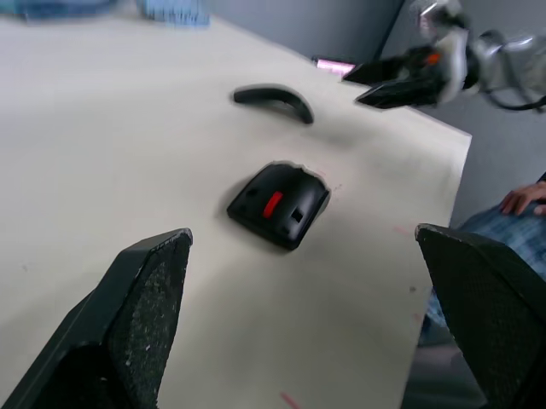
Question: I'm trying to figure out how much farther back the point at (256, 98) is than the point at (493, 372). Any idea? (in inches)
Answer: About 14.5 inches.

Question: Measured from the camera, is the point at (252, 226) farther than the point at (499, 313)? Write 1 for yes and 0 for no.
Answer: 1

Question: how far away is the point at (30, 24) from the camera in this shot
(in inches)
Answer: About 17.7 inches.

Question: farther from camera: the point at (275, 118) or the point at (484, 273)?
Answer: The point at (275, 118).

